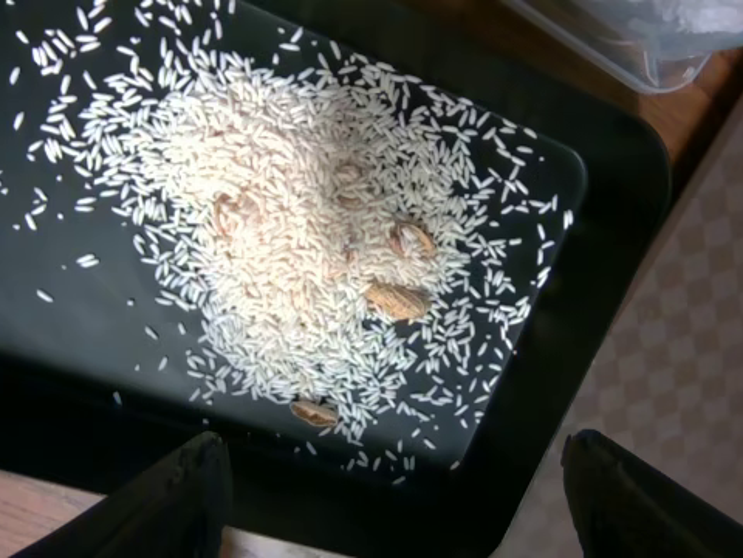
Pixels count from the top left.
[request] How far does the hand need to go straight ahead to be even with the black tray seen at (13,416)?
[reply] 2.8 inches from the fingertips.
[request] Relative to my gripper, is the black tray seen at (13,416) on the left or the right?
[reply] Left, no doubt.
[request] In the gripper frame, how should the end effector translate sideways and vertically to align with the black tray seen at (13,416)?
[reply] Shift 5.5 inches left and 2.1 inches down.
